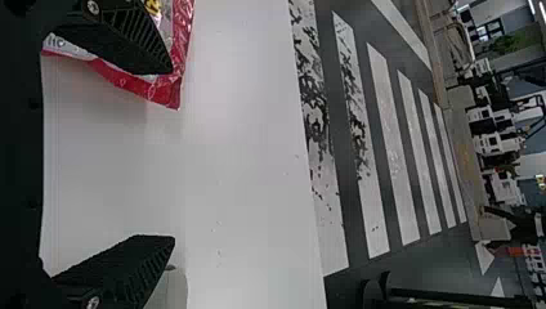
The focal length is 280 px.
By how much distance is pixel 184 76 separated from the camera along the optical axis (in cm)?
37.3

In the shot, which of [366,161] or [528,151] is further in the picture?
[528,151]

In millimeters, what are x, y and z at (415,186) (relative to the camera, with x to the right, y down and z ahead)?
(1665, 396, 3363)

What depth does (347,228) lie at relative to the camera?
2.019 m

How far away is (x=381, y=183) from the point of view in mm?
2648

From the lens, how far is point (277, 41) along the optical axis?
55.1cm

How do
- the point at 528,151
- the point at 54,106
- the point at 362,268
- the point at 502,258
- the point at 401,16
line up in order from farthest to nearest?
the point at 528,151 > the point at 502,258 > the point at 401,16 > the point at 362,268 > the point at 54,106

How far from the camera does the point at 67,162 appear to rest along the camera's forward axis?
0.257 meters

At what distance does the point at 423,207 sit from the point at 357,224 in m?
1.731

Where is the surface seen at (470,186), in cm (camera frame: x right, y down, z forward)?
(393.8, 66.8, 565.3)

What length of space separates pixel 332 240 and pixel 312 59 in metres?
1.349

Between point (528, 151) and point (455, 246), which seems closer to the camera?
point (455, 246)

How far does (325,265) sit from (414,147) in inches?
100.12

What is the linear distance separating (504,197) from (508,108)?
8.960ft

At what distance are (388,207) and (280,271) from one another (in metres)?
2.460

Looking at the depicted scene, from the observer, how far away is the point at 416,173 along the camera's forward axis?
3501mm

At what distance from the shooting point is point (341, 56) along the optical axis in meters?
2.612

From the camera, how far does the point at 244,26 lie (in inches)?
19.13

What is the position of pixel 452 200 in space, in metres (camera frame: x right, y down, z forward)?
(2.935, 0.787, 4.651)

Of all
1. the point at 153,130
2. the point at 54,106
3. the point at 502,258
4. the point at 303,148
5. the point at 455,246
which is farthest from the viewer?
the point at 502,258

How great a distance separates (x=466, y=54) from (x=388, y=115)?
7549 millimetres

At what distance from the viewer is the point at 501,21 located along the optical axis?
10.540 metres

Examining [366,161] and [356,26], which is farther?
[356,26]
